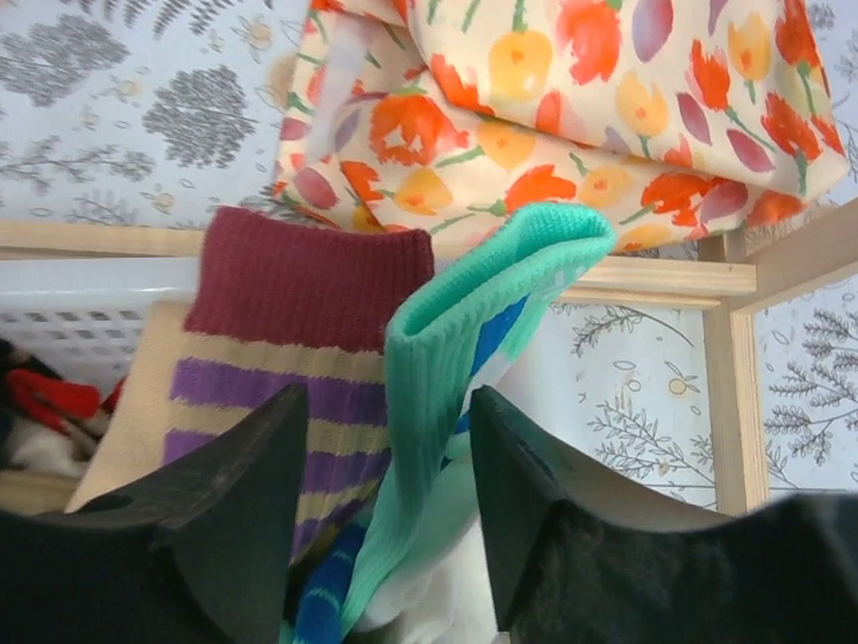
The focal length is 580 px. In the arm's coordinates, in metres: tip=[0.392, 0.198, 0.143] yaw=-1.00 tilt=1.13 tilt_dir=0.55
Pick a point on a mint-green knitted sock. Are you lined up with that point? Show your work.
Mint-green knitted sock: at (463, 325)
Going straight down, the gripper lands at: (388, 399)
Gap right in the image ≈ 0.013 m
Gap up in the image ≈ 0.009 m
Image right, in the arm's axes = (cos(yaw), sin(yaw)) = (cos(-1.00), sin(-1.00)) = (0.540, -0.841)
Image up, in the arm's axes = (-sin(yaw), cos(yaw)) = (0.841, 0.540)
Move = gap right × image right + gap up × image up = 0.013 × (0.540, -0.841) + 0.009 × (0.841, 0.540) = (0.015, -0.006) m
New position = tip + move = (0.392, 0.198) + (0.015, -0.006) = (0.407, 0.192) m
Distance to move = √(0.015² + (-0.006)²) = 0.016 m
Lined up (within 0.02 m)? 0.016 < 0.02, so yes
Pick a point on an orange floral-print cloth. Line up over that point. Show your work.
Orange floral-print cloth: at (640, 108)
Going straight down, the gripper lands at: (388, 399)
Gap right in the image ≈ 0.113 m
Gap up in the image ≈ 0.137 m
Image right, in the arm's axes = (cos(yaw), sin(yaw)) = (cos(-1.00), sin(-1.00)) = (0.540, -0.841)
Image up, in the arm's axes = (-sin(yaw), cos(yaw)) = (0.841, 0.540)
Move = gap right × image right + gap up × image up = 0.113 × (0.540, -0.841) + 0.137 × (0.841, 0.540) = (0.176, -0.021) m
New position = tip + move = (0.392, 0.198) + (0.176, -0.021) = (0.568, 0.177) m
Distance to move = √(0.176² + (-0.021)²) = 0.177 m
Lined up before moving (within 0.02 m)? 0.177 ≥ 0.02, so no
